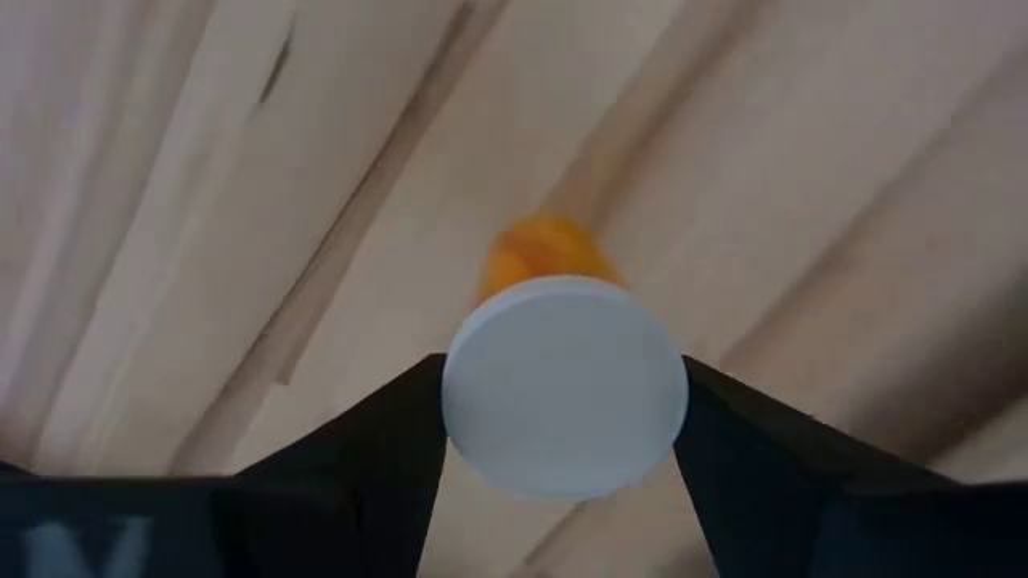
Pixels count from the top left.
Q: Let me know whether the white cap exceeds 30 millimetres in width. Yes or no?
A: Yes.
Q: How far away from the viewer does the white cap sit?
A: 92 millimetres.
